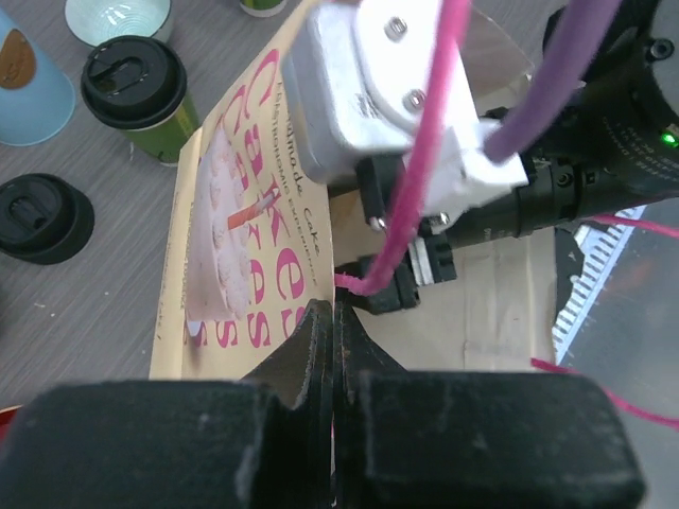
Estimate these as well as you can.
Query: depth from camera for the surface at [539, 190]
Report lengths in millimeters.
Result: 168 millimeters
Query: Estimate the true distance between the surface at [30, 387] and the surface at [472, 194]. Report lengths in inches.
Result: 18.3 inches
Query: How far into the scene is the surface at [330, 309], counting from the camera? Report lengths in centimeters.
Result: 13.2 centimeters
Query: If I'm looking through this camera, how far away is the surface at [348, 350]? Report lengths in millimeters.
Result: 95 millimeters
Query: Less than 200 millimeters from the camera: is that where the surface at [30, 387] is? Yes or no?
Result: No
